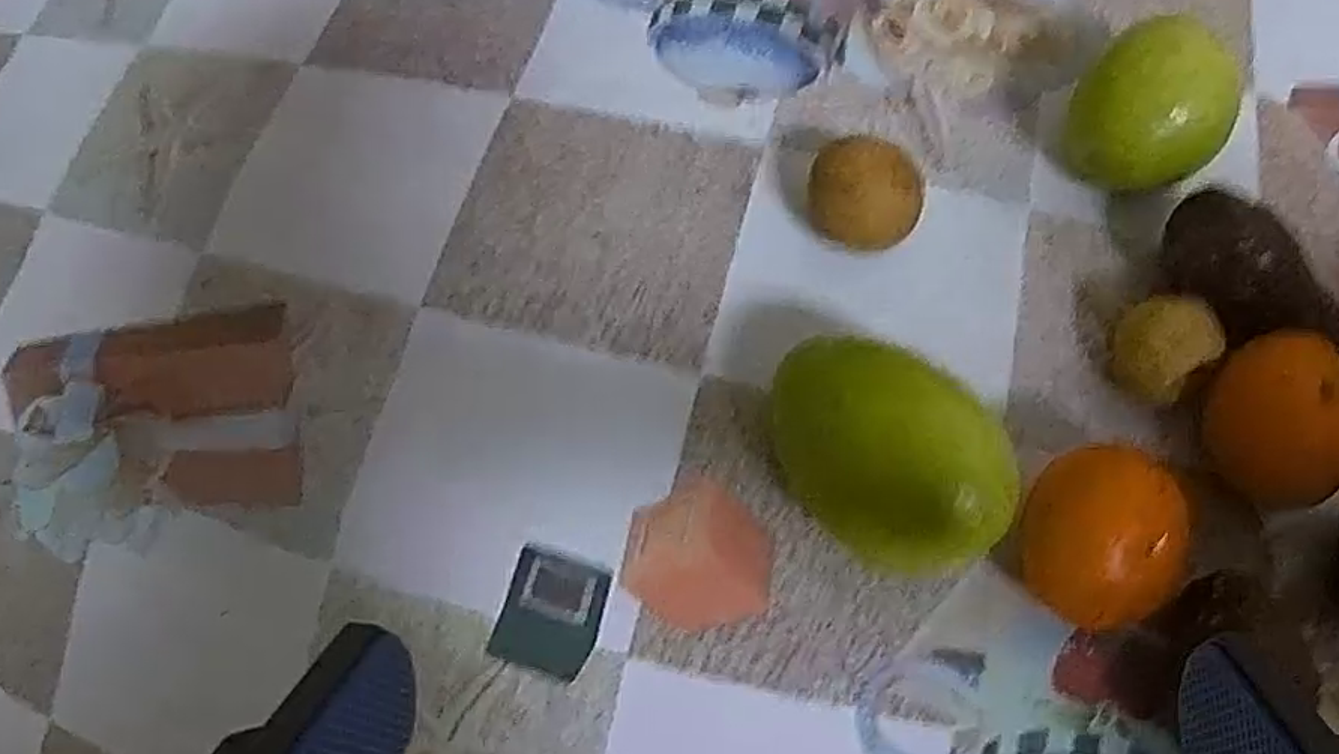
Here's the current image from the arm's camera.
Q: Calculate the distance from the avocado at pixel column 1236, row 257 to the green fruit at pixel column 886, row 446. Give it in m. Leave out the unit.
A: 0.095
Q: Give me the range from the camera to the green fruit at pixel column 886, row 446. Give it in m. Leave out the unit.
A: 0.160
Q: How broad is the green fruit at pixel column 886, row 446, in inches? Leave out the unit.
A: 1.4
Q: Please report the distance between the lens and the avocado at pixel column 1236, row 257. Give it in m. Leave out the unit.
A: 0.188
